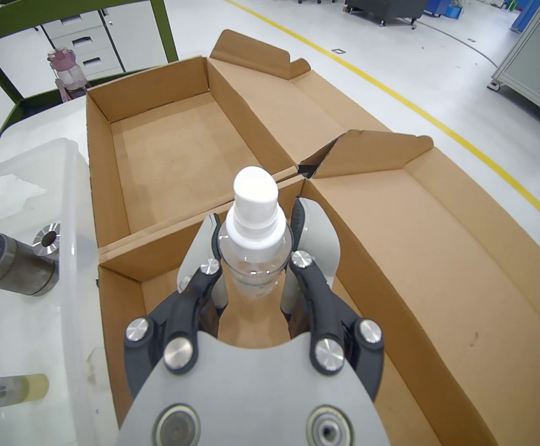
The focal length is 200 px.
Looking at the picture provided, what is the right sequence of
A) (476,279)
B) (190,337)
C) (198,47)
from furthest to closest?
(198,47)
(476,279)
(190,337)

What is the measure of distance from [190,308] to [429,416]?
0.24 metres

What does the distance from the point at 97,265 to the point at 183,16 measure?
3.72m

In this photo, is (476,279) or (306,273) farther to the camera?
(476,279)

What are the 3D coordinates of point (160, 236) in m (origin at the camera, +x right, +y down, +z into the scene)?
(-0.093, 0.019, 0.183)

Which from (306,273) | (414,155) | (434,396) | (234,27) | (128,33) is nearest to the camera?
(306,273)

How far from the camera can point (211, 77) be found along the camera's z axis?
36.7cm

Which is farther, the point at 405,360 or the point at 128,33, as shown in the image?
the point at 128,33

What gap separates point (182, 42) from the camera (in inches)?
80.49

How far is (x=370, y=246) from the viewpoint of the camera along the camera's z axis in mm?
175

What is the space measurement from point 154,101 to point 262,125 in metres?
0.26

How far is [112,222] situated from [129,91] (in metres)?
0.27

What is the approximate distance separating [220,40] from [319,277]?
44.6cm

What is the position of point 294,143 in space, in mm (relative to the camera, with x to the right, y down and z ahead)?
(38, -87, 246)

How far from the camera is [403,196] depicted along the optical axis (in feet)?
0.83

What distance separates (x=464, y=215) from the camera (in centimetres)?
26.6

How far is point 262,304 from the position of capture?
0.700ft

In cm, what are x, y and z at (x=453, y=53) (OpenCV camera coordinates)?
(234.2, -198.9, 217.9)

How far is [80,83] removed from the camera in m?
0.64

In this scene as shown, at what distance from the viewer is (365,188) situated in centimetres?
23.3

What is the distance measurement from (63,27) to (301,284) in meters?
2.04

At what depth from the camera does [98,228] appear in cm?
19.2

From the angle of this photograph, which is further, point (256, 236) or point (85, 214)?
point (85, 214)
